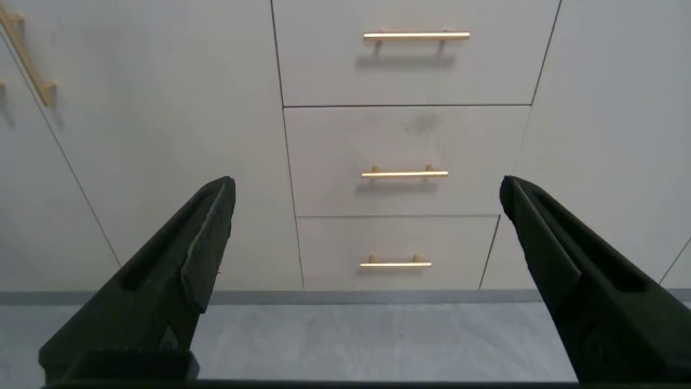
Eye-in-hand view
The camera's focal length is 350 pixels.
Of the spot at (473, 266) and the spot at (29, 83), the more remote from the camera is the spot at (473, 266).
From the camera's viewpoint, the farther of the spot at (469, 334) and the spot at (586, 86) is the spot at (469, 334).
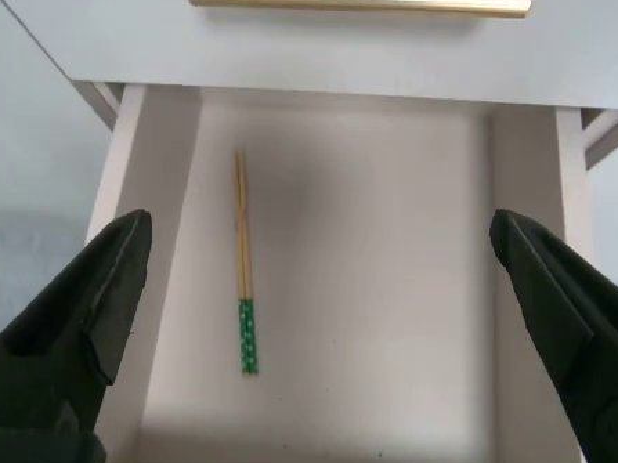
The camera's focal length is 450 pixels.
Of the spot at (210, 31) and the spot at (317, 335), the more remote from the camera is the spot at (317, 335).
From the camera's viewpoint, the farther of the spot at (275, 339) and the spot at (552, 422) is the spot at (275, 339).
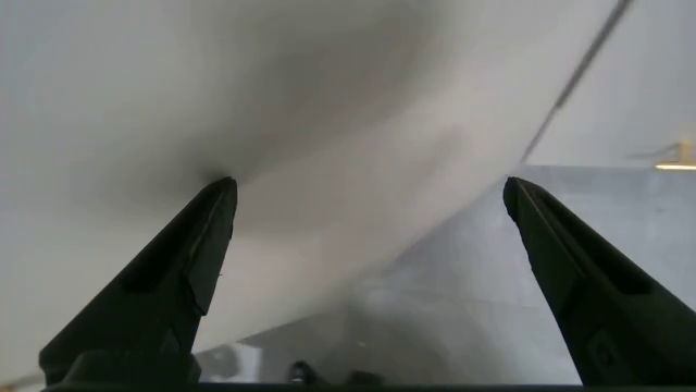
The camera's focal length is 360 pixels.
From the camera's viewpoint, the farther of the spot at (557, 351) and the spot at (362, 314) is the spot at (362, 314).
